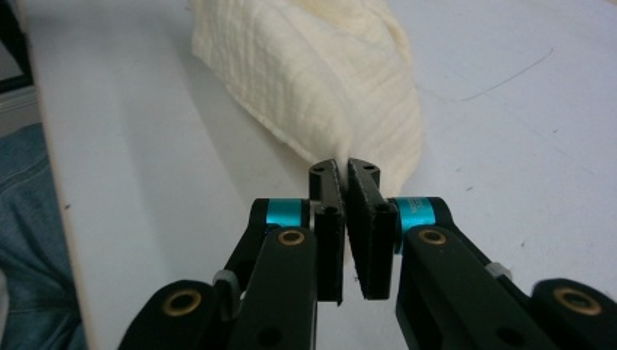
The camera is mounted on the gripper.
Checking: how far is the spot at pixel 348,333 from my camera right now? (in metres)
0.156 metres
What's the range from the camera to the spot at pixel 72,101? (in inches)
9.9 inches
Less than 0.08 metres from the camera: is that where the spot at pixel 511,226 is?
no
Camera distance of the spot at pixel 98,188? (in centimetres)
20.6 centimetres
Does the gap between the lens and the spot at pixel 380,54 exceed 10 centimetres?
yes
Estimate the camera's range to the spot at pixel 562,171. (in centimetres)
20.5 centimetres
